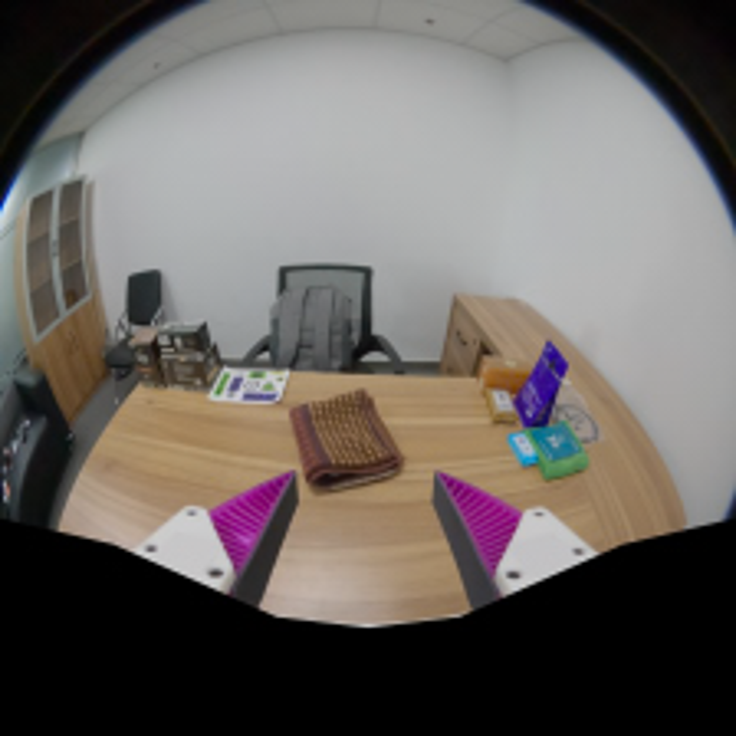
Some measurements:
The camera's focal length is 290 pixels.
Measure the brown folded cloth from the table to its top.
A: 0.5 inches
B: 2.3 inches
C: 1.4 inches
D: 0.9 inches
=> B
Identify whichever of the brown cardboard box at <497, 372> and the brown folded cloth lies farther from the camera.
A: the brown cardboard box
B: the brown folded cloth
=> A
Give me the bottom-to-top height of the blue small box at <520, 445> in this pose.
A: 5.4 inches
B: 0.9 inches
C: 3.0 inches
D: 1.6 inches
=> B
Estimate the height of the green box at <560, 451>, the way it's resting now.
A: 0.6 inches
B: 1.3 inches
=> B
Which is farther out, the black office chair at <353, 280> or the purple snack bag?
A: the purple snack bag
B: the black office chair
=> B
